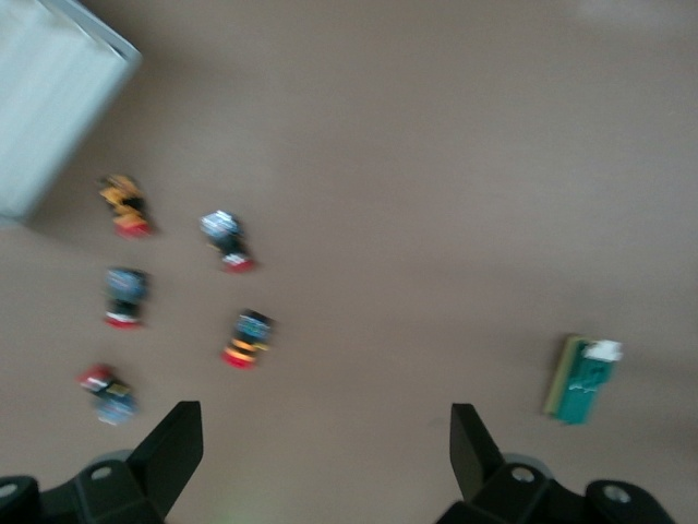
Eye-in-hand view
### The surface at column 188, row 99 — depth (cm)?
54.7 cm.

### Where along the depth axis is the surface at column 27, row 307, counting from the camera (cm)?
58.7 cm.

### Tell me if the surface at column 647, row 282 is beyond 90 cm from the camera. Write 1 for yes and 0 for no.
0

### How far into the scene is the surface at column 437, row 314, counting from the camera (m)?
0.602 m.

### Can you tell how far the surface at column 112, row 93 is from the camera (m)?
0.543 m.

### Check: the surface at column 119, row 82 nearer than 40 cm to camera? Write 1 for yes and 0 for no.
0

